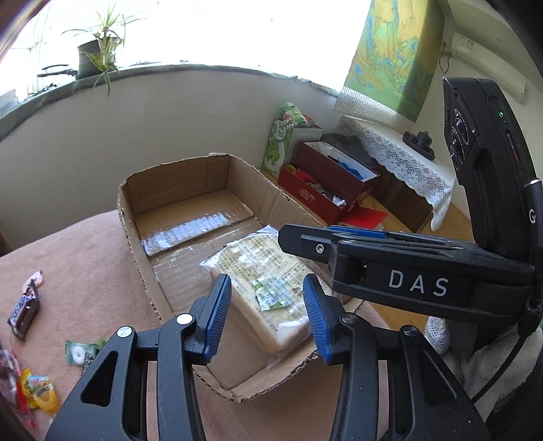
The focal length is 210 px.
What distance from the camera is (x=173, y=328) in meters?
0.070

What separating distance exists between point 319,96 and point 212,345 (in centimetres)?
100.4

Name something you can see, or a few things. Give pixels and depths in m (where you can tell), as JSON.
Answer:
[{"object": "pack", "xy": [267, 288], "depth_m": 0.173}, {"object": "green mint packet", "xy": [79, 351]}, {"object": "pink cloth", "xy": [68, 265]}, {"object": "chocolate bar", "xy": [24, 313]}]

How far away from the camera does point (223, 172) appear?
0.301 metres

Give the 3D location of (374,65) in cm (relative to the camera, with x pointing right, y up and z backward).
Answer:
(58.2, 87.1, -77.4)

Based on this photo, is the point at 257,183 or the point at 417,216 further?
the point at 417,216

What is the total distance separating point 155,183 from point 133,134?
419mm

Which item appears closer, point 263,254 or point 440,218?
point 263,254

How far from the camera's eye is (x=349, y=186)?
674mm

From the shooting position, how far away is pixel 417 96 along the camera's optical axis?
4.032ft

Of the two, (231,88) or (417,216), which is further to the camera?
(417,216)

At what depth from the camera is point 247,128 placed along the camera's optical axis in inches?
29.10

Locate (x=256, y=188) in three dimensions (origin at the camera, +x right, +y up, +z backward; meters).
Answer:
(-0.015, 0.049, -0.275)

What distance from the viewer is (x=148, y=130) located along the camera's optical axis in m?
0.513

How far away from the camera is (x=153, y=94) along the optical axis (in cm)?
44.8

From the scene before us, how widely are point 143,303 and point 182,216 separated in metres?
0.127

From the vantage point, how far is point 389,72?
0.864 metres

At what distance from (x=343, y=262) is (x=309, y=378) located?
6.11 inches
